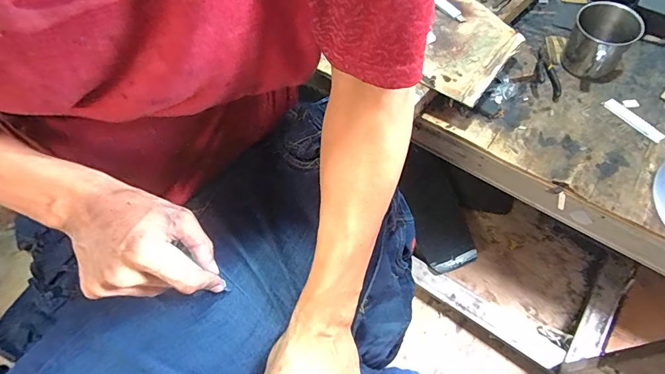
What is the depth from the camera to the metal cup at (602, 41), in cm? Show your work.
Edges: (627, 6), (571, 74)
Real size parallel to the image plane ≈ 12.4 cm
Apparent size = sqrt((627 - 571)^2 + (74 - 6)^2) = 88 px
Focal length ≈ 380 px
Distance = focal length * real size / apparent size = 380 * 12.4 / 88 = 53.5 cm
